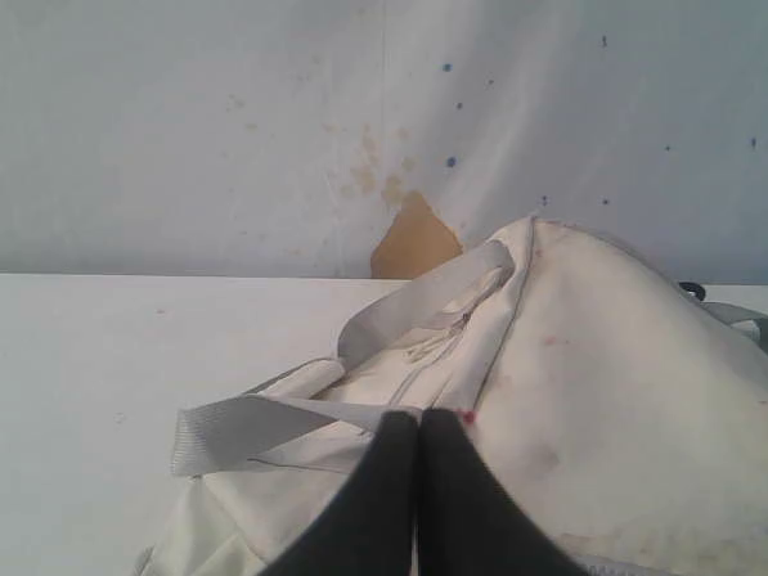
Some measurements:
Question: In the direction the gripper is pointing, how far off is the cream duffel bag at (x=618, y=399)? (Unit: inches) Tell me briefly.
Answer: About 8.6 inches.

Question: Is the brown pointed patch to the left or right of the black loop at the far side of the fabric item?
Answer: Left

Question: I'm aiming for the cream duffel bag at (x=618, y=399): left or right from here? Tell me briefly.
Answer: It's right for the cream duffel bag at (x=618, y=399).

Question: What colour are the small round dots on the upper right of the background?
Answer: Dark blue

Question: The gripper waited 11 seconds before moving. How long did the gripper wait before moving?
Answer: The gripper waited 11 seconds.

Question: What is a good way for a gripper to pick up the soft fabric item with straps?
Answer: Grip it by one of its raised straps and lift slowly so that the loose fabric doesn't snag.

